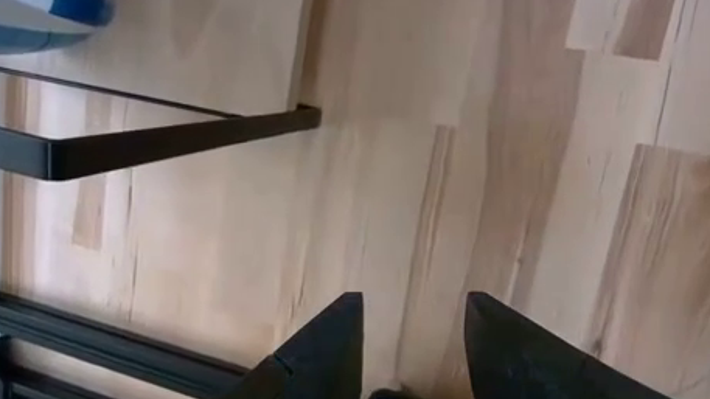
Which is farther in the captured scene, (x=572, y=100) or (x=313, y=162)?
(x=313, y=162)

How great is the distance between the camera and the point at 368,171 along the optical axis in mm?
286

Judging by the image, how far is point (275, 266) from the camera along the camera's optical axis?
0.309 metres

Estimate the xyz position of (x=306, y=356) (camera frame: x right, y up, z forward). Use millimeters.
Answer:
(-7, -23, 73)

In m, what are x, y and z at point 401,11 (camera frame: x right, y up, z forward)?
(0.025, 0.100, 0.272)

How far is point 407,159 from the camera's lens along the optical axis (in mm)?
279

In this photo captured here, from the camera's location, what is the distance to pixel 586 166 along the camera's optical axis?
25.2 centimetres

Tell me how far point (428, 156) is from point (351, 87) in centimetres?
5.7

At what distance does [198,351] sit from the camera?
0.334 metres

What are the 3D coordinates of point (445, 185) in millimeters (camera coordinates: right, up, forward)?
(49, 7, 274)

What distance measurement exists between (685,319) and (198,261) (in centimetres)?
28.2

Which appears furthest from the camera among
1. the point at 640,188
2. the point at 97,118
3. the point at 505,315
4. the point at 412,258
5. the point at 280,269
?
the point at 97,118

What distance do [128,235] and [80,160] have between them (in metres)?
0.223

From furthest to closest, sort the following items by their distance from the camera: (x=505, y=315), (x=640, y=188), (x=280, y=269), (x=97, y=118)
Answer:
(x=97, y=118), (x=280, y=269), (x=640, y=188), (x=505, y=315)

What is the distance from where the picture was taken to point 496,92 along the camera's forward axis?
0.262 metres

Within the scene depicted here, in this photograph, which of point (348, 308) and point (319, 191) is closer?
point (348, 308)

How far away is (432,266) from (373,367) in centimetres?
7.3

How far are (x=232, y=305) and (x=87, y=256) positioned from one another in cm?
11.4

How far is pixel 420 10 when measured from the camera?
0.884 feet

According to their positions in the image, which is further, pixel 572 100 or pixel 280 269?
pixel 280 269

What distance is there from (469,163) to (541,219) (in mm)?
48

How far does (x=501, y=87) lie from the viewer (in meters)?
0.261

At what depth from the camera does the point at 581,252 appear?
0.256 m
